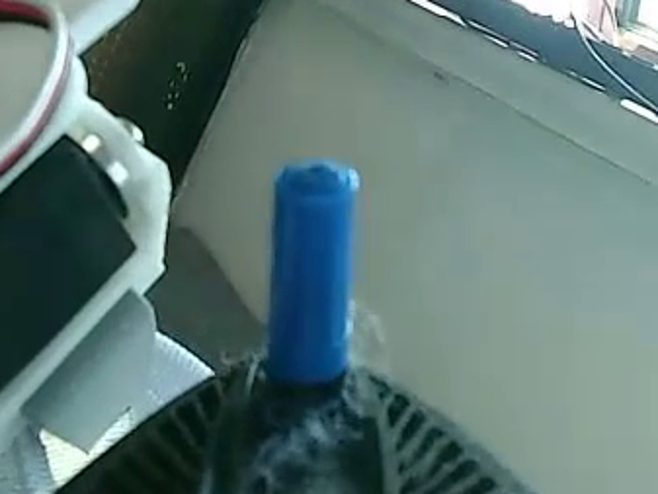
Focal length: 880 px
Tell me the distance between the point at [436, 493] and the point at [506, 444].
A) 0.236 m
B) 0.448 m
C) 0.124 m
B
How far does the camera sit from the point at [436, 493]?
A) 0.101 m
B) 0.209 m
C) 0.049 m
A
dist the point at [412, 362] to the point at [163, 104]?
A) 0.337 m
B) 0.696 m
A
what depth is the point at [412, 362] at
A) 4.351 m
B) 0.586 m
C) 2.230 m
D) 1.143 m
B
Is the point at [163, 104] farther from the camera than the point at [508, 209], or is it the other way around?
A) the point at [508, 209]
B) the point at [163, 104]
B
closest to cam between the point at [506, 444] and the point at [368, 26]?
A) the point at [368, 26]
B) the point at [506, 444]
B
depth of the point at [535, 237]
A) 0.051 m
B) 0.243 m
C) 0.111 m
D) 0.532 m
D
